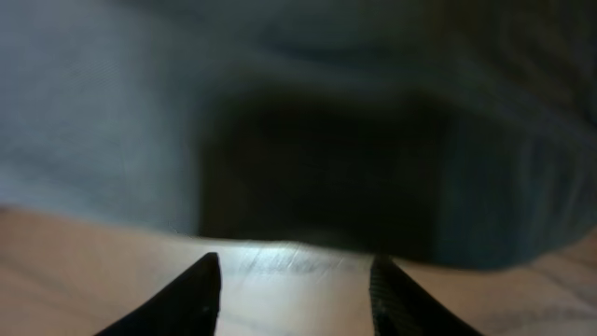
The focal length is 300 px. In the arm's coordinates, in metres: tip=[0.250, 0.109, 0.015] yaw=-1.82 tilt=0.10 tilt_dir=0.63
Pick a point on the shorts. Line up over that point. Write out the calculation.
Shorts: pixel (317, 140)
Going straight down, the gripper lands at: (301, 226)
Gap right in the picture: about 0.005 m
Gap up in the picture: about 0.035 m
Picture right, in the arm's axes = (cos(yaw), sin(yaw)) = (cos(-1.82), sin(-1.82)) = (-0.247, -0.969)
Picture up, in the arm's axes = (-sin(yaw), cos(yaw)) = (0.969, -0.247)
Move = gap right * picture right + gap up * picture up = 0.005 * (-0.247, -0.969) + 0.035 * (0.969, -0.247) = (0.033, -0.013) m
Target = tip + move = (0.250, 0.109) + (0.033, -0.013) = (0.283, 0.096) m
Length of the move = sqrt(0.033^2 + (-0.013)^2) = 0.035 m
Lined up to begin with (within 0.02 m)? 0.035 >= 0.02, so no
